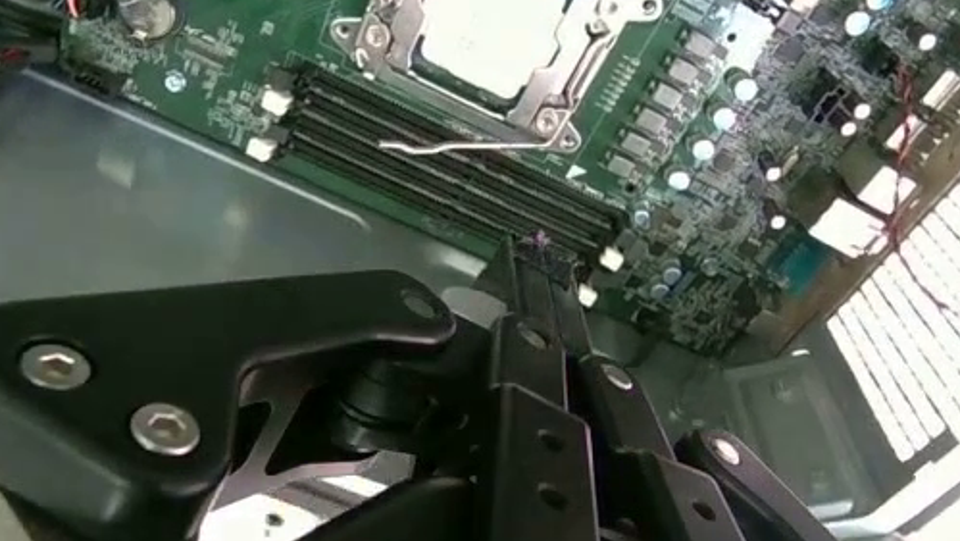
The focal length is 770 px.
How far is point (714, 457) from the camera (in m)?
0.117
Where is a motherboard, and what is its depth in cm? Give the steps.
Position in the image: (664, 77)
Opposite edges: (158, 114), (959, 114)
Apparent span = 959 - 158 = 801 px
Actual span ≈ 29.7 cm
Depth = focal length · actual span / apparent span = 770 · 29.7 / 801 = 28.6 cm
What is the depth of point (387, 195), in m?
0.313
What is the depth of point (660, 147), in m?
0.294
